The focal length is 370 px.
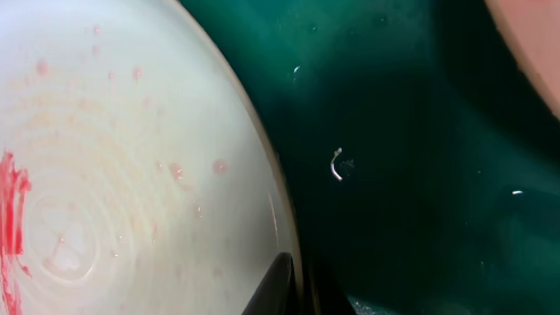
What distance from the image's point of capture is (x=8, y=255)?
0.146 metres

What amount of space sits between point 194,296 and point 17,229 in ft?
0.251

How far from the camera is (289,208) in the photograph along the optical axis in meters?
0.103

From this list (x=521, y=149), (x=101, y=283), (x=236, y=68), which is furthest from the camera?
(x=101, y=283)

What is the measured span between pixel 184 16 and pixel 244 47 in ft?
0.064

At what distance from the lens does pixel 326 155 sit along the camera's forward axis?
0.331ft

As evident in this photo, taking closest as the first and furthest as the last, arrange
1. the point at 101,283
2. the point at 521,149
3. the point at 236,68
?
the point at 521,149 < the point at 236,68 < the point at 101,283

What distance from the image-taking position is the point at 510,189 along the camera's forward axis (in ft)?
0.285

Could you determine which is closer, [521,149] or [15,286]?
[521,149]

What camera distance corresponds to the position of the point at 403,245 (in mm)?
98

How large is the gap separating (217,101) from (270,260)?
0.156ft

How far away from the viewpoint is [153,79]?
0.357 feet

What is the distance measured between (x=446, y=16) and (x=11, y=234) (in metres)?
0.165

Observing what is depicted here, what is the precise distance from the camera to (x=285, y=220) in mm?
103

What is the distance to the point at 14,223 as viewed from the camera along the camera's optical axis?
0.143 m

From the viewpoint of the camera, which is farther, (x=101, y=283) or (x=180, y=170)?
(x=101, y=283)

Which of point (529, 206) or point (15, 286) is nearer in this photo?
point (529, 206)

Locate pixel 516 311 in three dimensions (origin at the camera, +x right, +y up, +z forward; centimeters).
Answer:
(5.9, -3.9, 9.1)

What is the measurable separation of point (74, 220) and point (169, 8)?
3.15 inches

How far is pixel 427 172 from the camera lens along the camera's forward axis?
0.304 feet

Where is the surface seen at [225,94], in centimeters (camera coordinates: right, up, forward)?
(-1.5, 1.7, 10.3)

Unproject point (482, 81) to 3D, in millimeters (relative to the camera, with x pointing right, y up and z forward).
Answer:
(49, 18, 85)

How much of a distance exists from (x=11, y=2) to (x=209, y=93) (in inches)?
2.98
